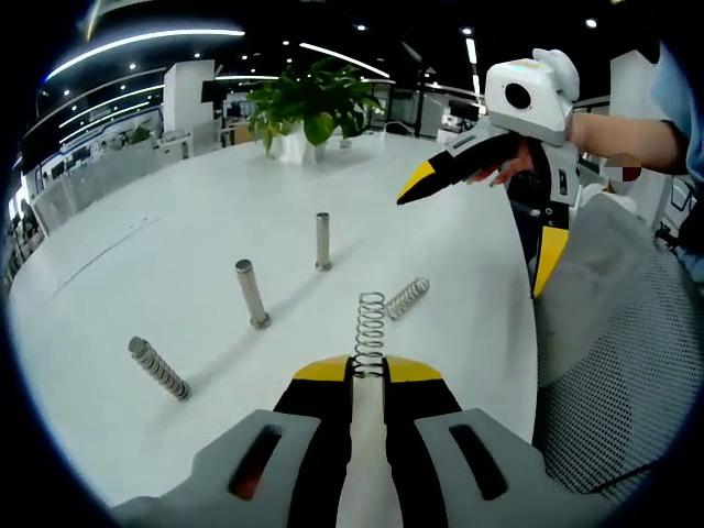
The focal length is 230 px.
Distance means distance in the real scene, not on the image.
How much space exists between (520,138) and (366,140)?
106.7 cm

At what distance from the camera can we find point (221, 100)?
102.47 inches

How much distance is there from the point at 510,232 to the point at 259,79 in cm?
649.2

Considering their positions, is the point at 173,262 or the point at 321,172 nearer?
the point at 173,262

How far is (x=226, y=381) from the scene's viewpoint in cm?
12.4

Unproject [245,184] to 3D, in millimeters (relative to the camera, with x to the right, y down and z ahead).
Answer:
(-251, -160, 446)

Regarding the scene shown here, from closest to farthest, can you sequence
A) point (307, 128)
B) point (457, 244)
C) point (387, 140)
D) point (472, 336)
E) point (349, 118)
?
point (472, 336) → point (457, 244) → point (307, 128) → point (349, 118) → point (387, 140)

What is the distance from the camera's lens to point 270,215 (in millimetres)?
326

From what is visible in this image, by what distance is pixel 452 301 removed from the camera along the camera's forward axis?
0.210 metres

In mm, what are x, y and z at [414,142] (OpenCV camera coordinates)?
(321, -700, 1268)

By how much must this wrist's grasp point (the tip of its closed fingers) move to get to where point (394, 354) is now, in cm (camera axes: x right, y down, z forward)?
(2.1, 1.3, 4.4)

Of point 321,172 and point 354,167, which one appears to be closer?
point 321,172

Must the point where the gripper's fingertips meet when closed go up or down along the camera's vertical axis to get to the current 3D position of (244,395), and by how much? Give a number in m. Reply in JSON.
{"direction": "down", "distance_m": 0.032}

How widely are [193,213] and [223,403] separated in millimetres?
339

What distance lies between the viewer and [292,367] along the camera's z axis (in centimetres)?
14.3

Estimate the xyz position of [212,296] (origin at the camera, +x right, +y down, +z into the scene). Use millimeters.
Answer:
(-140, 37, 186)

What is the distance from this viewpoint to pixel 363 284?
22.2 centimetres

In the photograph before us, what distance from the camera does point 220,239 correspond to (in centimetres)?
26.5

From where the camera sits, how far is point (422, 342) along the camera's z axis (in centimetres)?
17.0

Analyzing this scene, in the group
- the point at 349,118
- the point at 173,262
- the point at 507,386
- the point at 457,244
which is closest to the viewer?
the point at 507,386

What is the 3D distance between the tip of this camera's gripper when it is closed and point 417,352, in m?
0.062

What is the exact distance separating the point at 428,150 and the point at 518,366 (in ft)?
3.690

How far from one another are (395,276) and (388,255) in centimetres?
3.8

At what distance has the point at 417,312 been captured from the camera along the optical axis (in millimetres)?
196

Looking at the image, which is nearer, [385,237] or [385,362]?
[385,362]

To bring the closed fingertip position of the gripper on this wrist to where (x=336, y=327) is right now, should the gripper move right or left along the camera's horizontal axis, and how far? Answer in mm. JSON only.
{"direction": "left", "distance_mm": 23}

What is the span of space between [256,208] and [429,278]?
0.283m
